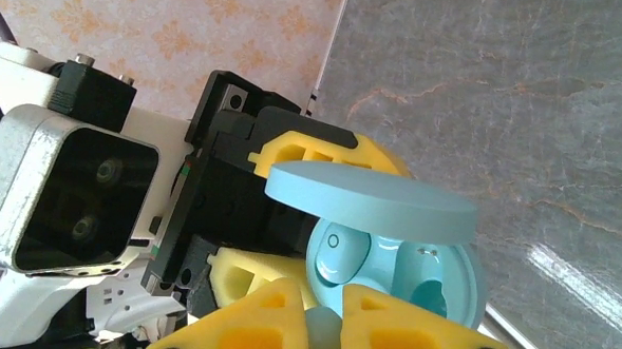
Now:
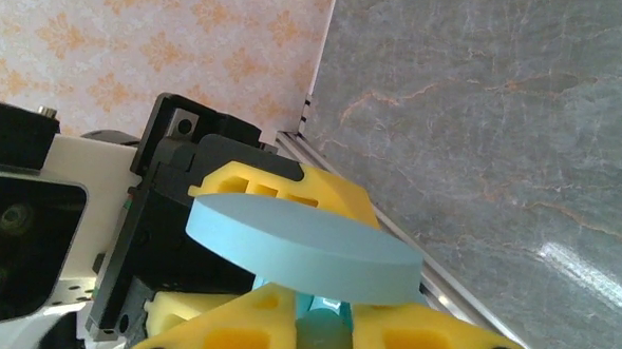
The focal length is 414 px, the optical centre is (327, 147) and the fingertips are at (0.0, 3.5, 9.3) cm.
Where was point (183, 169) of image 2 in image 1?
[243, 137]
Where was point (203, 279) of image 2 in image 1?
[251, 243]
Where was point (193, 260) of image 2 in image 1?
[240, 226]
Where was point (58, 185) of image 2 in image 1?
[140, 145]
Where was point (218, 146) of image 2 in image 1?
[275, 116]
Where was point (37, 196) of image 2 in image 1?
[123, 155]
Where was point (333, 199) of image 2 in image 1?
[385, 163]
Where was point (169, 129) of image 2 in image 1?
[222, 103]
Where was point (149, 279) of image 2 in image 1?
[208, 237]
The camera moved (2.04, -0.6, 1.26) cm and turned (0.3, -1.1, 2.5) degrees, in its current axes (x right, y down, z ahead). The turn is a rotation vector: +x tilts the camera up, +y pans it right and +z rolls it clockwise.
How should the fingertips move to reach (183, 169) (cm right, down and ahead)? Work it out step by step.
Match in image 1: (243, 137)
Lens distortion: small
Corrected for the turn = (243, 137) rotated by (-0.3, 1.1, -2.5) degrees = (251, 143)
Parallax in x = 251 - 183 = 68 px
Pixels from centre = 251 - 327 = -76 px
Depth = (focal length * move right - pixels from centre * move ahead) / parallax = (414 * 2.04 - (-76) * 1.26) / 68 = (844.56 - (-95.76)) / 68 = 940.32 / 68 = 13.8 cm
Right of the camera = (x - centre x) * depth / focal length = (183 - 327) * 13.8 / 414 = -4.8 cm
Down from the camera = (y - centre y) * depth / focal length = (169 - 147) * 13.8 / 414 = 0.7 cm
From the fingertips = (right, down, depth) - fingertips = (-4.8, 0.7, 13.8) - (0.0, 3.5, 9.3) = (-4.8, -2.8, 4.5) cm
Between the fingers? no
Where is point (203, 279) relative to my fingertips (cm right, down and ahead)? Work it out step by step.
Match in image 1: (251, 243)
Lens distortion: small
Corrected for the turn = (251, 243) rotated by (-0.3, 1.1, -2.5) degrees = (263, 248)
Parallax in x = 263 - 203 = 60 px
Pixels from centre = 263 - 327 = -64 px
Depth = (focal length * move right - pixels from centre * move ahead) / parallax = (414 * 2.04 - (-64) * 1.26) / 60 = (844.56 - (-80.64)) / 60 = 925.2 / 60 = 15.4 cm
Right of the camera = (x - centre x) * depth / focal length = (203 - 327) * 15.4 / 414 = -4.6 cm
Down from the camera = (y - centre y) * depth / focal length = (279 - 147) * 15.4 / 414 = 4.9 cm
From the fingertips = (right, down, depth) - fingertips = (-4.6, 4.9, 15.4) - (0.0, 3.5, 9.3) = (-4.6, 1.4, 6.1) cm
Between the fingers? no
